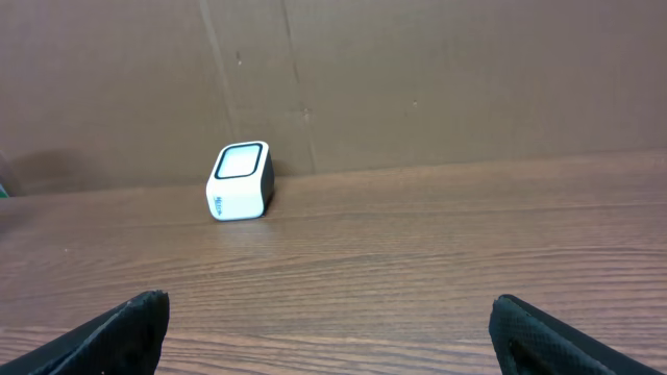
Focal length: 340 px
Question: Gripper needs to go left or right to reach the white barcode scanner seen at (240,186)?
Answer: Left

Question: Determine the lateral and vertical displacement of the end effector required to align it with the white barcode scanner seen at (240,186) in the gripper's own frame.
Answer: Left: 13.9 cm / down: 14.1 cm

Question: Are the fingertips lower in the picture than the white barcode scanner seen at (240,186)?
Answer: Yes

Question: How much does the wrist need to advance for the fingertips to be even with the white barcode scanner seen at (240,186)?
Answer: About 38.9 cm

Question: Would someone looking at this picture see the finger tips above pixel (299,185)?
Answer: No

